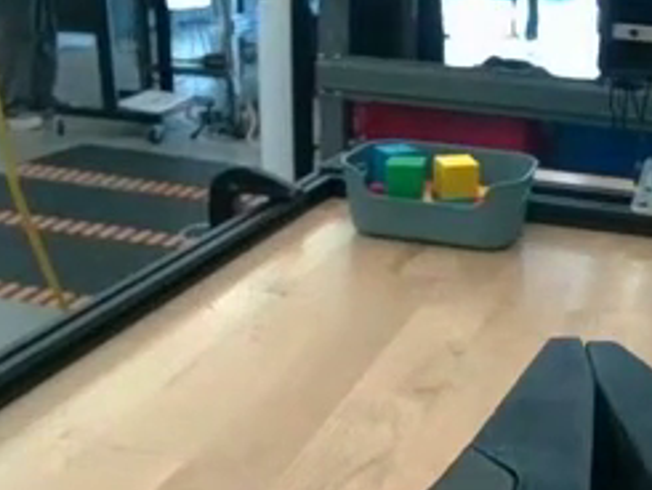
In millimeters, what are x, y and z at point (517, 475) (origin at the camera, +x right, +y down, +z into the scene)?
(16, 19, 68)

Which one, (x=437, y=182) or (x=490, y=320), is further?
(x=437, y=182)

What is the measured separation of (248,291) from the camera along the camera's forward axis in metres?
0.608

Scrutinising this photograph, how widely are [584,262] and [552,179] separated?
187mm

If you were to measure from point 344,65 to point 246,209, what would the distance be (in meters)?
1.754

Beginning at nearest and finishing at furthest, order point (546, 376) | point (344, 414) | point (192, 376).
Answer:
point (546, 376) < point (344, 414) < point (192, 376)

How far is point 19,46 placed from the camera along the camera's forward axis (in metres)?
4.087

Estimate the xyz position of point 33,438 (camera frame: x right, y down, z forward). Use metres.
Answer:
(-0.136, 0.093, 0.449)

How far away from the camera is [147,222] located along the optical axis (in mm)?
3165

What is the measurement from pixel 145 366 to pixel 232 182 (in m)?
0.293

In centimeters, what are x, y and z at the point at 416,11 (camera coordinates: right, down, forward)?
(24.6, -62.2, 230.1)

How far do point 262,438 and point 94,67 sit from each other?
170.08 inches

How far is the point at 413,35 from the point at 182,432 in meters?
2.008

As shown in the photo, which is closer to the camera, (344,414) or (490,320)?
(344,414)

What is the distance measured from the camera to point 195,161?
12.794ft

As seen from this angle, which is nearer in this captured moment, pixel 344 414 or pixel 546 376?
pixel 546 376

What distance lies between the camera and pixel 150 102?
13.968ft

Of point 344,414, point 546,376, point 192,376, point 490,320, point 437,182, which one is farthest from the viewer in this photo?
point 437,182

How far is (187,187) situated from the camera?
3.537 m

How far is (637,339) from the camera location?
516 mm

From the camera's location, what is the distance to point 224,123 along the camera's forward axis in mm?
4251

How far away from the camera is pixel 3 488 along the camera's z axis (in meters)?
0.410

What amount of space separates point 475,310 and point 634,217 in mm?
216
